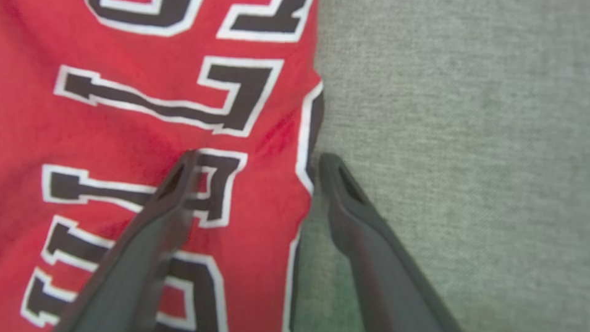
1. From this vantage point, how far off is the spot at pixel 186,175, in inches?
3.4 in.
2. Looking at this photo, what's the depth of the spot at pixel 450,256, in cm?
9.8 cm.
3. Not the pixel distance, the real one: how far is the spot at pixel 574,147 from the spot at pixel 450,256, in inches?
2.0 in.
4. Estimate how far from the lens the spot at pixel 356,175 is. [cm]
9.9 cm.
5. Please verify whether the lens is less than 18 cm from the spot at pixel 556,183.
Yep.
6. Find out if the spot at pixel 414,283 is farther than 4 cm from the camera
Yep.
